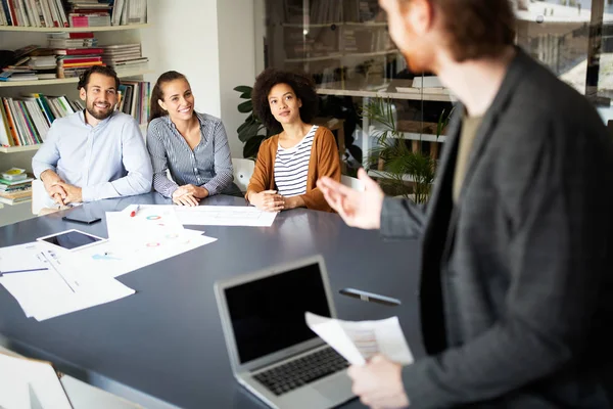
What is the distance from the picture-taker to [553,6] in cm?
421

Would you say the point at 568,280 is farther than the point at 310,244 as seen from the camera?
No

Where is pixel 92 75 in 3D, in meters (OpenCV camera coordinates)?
(-1.14, -0.69, 3.54)

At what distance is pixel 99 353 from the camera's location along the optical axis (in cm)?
161

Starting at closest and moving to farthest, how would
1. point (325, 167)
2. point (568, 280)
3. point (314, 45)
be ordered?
point (568, 280)
point (325, 167)
point (314, 45)

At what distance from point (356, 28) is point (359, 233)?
290 centimetres

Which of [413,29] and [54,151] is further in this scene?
[54,151]

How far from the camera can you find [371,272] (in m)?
2.08

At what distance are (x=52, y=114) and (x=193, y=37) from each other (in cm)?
115

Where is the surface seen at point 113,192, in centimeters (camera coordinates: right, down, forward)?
(-91, -6, 316)

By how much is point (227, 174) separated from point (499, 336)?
8.70ft

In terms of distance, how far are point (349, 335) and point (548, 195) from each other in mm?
572

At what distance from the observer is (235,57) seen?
4930 mm

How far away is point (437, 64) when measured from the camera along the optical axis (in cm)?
109

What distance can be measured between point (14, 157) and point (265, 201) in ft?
8.37

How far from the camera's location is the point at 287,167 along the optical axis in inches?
134

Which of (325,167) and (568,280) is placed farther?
(325,167)

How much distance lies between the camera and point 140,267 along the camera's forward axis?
2201 mm

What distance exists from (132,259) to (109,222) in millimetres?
518

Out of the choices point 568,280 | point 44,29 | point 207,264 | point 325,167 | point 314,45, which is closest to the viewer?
point 568,280

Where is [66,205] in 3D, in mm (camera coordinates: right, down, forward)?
(-1162, 2, 3240)

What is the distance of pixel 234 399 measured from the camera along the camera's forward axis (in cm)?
138

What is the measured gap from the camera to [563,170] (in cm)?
94
